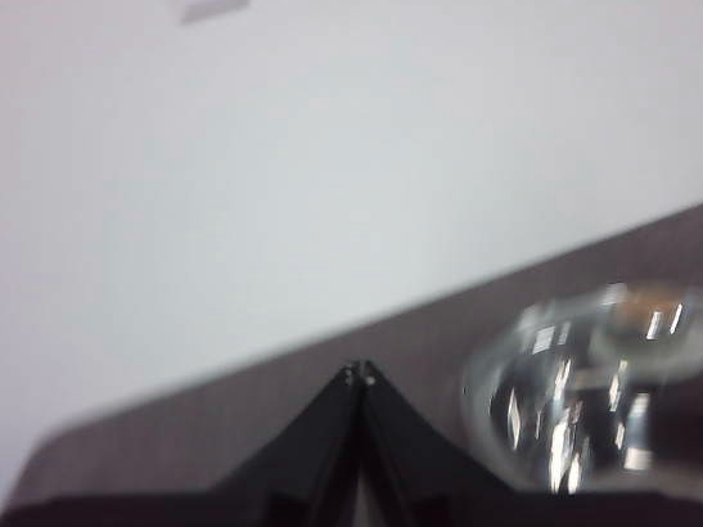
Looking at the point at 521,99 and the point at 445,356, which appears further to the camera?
the point at 521,99

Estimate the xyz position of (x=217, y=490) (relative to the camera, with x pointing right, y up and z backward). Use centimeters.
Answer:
(-1.8, -3.1, -7.9)

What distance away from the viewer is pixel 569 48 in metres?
0.818

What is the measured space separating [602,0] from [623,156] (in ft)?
0.750

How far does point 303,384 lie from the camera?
75.0cm

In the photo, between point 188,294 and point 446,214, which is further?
point 446,214

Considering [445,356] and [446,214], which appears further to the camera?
[446,214]

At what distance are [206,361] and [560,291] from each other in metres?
0.497

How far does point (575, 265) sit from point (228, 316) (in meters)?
0.497

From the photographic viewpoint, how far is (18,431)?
0.786 metres

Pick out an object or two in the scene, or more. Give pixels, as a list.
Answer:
- lid (621, 386)

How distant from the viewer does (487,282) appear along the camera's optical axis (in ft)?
2.830

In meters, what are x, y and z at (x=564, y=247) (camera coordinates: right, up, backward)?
(0.328, 0.025, -0.895)

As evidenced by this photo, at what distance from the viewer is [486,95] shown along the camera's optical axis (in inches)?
31.94

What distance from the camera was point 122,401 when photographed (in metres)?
0.813

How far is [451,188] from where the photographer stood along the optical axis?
84.7 cm

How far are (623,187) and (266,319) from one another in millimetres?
587

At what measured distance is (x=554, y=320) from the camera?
0.464 m
